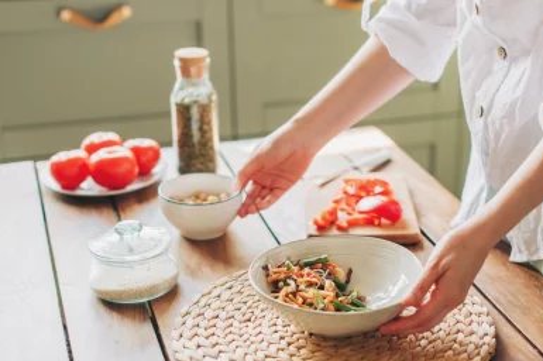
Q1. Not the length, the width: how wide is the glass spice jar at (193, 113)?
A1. 0.07 metres

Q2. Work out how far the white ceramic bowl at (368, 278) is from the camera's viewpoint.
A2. 1.77 metres

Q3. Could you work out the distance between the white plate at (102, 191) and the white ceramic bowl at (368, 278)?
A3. 0.50 metres

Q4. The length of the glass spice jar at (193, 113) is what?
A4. 0.19 metres

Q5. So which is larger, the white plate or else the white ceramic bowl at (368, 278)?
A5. The white ceramic bowl

